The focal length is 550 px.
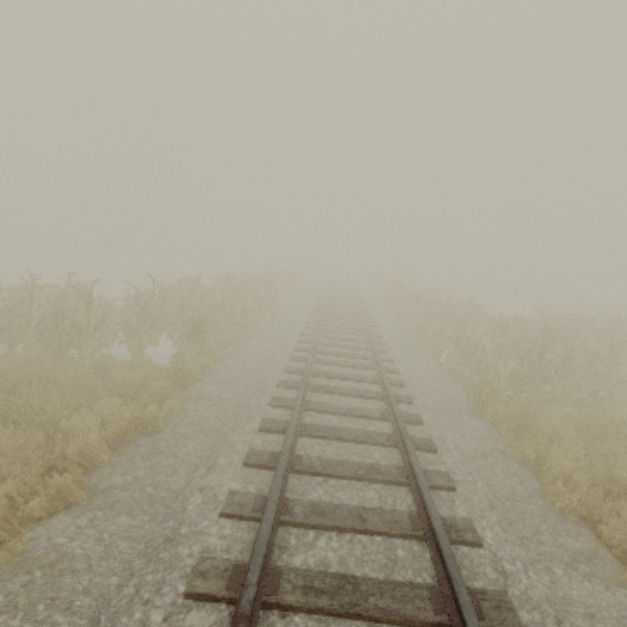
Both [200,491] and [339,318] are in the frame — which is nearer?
[200,491]

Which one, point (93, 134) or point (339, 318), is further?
point (93, 134)

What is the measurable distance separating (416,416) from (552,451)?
2279 mm

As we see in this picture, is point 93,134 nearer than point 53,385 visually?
No

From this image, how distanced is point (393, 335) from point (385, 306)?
31.8 ft

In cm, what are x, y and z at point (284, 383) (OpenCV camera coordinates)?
(-51, 133, 997)

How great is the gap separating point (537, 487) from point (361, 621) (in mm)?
4215

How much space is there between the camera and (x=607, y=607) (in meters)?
4.36

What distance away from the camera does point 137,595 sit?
150 inches

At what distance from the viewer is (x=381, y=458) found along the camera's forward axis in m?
6.90

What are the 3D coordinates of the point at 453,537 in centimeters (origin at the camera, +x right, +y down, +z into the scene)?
(134, 214, 492)

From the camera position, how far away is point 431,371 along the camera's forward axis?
45.0ft

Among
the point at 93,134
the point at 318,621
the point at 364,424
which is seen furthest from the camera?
the point at 93,134

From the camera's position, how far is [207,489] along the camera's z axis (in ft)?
18.2

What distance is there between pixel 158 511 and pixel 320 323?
12.1 m

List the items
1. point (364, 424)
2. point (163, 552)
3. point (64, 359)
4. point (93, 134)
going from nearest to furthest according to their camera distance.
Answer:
point (163, 552)
point (364, 424)
point (64, 359)
point (93, 134)

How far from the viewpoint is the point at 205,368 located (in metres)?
11.6

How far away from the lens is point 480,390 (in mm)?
10175

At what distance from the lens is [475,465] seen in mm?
7440

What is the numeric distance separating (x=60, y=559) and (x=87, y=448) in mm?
2419
